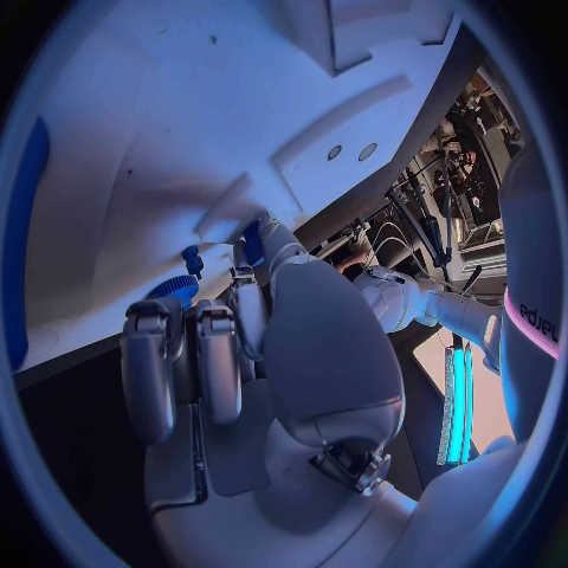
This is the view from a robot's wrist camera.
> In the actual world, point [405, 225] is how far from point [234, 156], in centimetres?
154.0 cm
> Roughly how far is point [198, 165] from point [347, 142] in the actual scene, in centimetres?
10.0 cm
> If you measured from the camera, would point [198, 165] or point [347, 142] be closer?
point [198, 165]
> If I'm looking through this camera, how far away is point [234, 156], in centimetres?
7.1 cm
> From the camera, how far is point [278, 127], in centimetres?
6.8 cm
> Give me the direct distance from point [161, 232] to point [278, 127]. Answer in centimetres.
8.3 cm
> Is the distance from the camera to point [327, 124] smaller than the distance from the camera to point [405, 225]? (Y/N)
Y
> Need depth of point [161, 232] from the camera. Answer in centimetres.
8.0 cm
